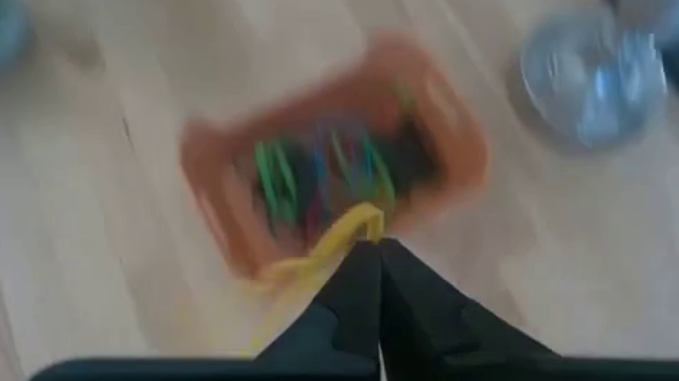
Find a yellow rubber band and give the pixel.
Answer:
[343,237]

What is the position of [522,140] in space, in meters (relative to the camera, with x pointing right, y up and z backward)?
(0.169, 0.046, -0.442)

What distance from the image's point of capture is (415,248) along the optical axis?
1.320 feet

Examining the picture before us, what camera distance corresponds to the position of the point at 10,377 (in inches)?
13.66

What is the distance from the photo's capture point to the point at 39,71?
43.2 centimetres

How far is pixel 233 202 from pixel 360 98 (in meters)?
0.144

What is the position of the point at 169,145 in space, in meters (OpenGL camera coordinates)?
(-0.154, 0.041, -0.419)

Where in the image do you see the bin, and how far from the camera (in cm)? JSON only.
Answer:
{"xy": [337, 172], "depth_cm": 39.5}

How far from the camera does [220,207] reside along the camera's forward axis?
15.76 inches

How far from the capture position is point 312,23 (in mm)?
471

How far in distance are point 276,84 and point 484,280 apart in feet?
0.848

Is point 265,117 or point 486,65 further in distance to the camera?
point 486,65

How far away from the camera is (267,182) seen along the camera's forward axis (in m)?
0.388

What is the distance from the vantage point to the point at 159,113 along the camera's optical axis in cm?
42.8

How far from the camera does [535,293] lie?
1.305 feet

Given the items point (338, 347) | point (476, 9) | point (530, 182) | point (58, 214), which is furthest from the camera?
point (476, 9)

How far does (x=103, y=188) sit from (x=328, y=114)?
20.8cm

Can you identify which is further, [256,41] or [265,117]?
[256,41]

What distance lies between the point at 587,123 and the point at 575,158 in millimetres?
34
